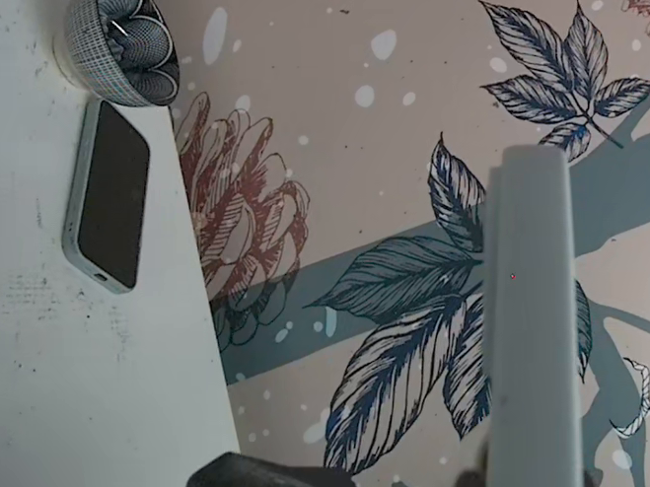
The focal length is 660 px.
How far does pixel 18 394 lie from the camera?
489 millimetres

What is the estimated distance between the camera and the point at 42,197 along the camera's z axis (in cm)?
55.2

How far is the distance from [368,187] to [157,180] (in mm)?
208

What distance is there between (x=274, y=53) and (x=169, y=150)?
0.160m

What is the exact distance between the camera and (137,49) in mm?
657

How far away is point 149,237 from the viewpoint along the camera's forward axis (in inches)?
26.50

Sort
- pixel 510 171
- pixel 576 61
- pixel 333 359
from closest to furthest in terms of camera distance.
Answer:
pixel 510 171
pixel 576 61
pixel 333 359

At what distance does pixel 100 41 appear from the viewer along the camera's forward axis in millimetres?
561

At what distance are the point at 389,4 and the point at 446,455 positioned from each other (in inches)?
18.45

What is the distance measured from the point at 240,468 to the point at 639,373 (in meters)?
0.539

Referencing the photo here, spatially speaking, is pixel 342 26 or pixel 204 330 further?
pixel 342 26

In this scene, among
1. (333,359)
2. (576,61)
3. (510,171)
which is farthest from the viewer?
(333,359)

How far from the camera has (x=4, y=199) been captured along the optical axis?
0.519m

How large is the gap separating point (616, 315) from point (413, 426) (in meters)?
0.238

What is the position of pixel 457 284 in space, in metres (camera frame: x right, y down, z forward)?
(0.144, 0.041, 0.724)

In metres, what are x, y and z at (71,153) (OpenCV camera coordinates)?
(-0.186, -0.072, 0.594)

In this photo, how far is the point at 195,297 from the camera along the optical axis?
28.42 inches

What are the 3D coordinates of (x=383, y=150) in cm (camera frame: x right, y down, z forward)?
(6.7, -9.8, 75.7)

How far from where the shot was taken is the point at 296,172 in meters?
0.791

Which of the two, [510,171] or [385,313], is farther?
[385,313]

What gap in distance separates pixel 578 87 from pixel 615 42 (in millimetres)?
65

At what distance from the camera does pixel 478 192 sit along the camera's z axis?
0.718 meters

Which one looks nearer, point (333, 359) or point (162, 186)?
point (162, 186)
